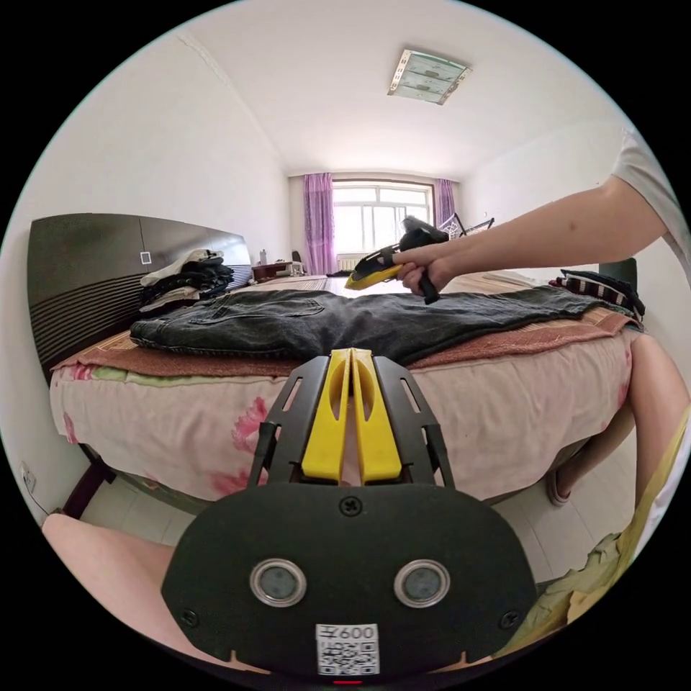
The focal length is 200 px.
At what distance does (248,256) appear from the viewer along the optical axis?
2.98m

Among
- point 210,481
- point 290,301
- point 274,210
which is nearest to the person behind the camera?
point 210,481

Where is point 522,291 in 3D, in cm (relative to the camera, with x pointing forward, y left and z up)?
(67.2, -76.5, 26.4)

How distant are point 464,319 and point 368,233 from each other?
6179mm

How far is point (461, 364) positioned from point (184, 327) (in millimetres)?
502

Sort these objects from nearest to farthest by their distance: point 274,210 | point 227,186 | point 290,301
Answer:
point 290,301 < point 227,186 < point 274,210

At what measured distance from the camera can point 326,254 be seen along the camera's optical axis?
17.925 ft

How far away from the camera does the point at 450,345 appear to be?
0.969ft

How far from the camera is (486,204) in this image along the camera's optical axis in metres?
3.40

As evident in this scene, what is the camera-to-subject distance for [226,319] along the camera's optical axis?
35.8 cm

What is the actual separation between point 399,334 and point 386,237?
6295mm

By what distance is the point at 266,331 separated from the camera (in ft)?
1.05

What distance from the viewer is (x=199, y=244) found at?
1730 millimetres

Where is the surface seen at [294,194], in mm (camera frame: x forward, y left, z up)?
(4728, 1566, 4516)

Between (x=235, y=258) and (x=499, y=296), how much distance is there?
3195 mm

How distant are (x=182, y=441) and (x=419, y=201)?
278.64 inches

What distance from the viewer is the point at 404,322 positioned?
0.37 m

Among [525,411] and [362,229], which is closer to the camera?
[525,411]

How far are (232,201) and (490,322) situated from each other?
3.71 m

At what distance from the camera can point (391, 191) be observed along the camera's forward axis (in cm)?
488.9

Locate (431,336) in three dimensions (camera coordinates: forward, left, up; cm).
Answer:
(30.6, -13.2, 2.4)

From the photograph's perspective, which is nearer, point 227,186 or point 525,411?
point 525,411

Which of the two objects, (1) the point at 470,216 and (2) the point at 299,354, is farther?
(1) the point at 470,216
